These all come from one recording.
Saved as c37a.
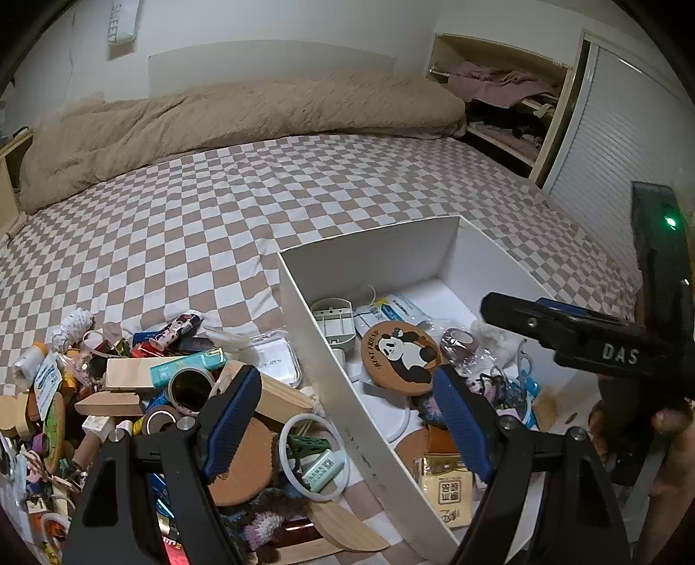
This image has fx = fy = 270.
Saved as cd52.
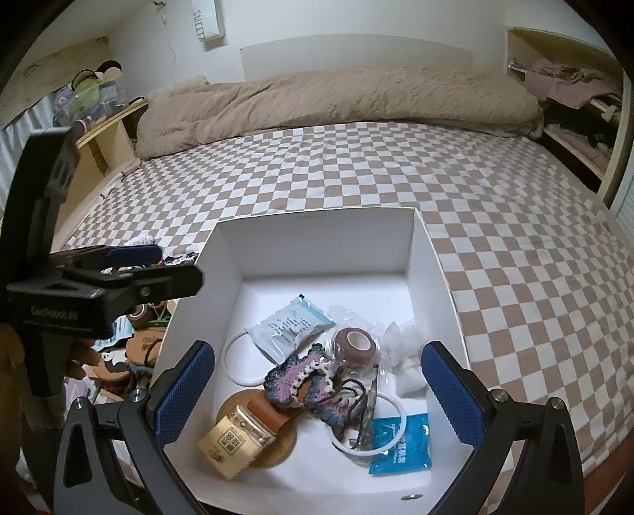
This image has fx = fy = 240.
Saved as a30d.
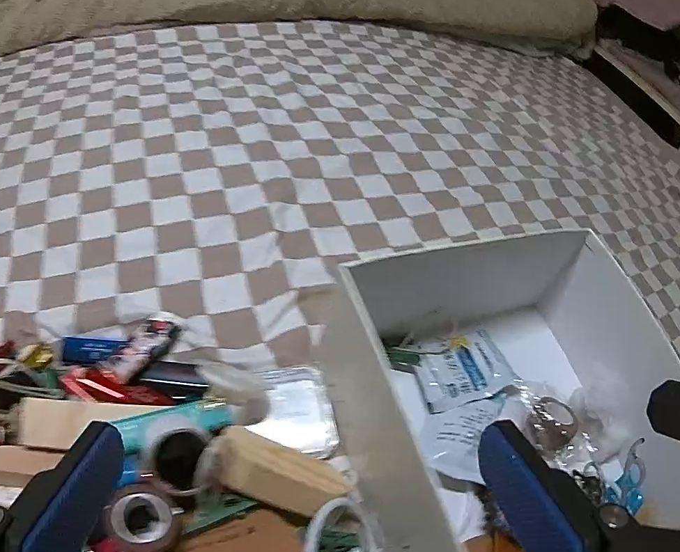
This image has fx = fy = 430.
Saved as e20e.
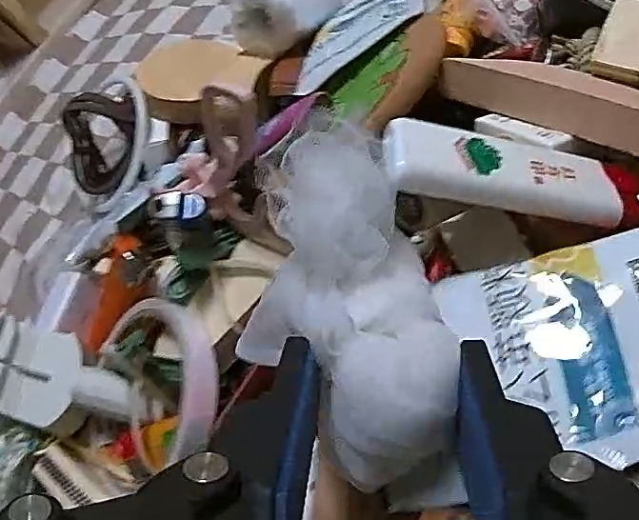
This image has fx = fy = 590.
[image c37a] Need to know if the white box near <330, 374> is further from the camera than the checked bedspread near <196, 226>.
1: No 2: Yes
1
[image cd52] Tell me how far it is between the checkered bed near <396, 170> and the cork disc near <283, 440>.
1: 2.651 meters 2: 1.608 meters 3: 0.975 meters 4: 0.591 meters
4
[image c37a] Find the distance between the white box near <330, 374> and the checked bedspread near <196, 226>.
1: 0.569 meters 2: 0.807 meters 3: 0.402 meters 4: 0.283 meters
3
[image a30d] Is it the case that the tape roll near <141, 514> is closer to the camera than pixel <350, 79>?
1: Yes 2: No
1
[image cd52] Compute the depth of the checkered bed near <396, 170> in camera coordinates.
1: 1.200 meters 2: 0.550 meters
2
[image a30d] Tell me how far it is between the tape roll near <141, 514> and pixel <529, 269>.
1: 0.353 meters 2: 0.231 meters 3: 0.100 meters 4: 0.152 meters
1
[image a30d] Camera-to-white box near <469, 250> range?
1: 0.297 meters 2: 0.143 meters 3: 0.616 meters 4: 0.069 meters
1
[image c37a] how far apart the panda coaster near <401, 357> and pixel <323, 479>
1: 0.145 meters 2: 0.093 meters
1
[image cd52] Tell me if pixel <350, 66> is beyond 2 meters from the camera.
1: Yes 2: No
2
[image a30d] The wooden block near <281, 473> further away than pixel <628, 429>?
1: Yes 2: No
2
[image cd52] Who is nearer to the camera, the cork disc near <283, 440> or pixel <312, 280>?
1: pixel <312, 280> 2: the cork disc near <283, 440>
2
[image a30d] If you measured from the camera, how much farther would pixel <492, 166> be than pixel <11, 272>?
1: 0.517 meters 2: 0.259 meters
2
